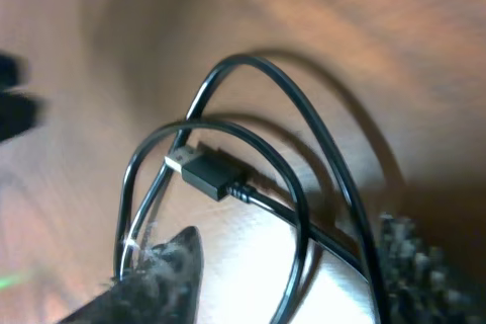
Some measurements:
The separation between the fingertips and the small black plug located at (209, 174) measures 2 inches.
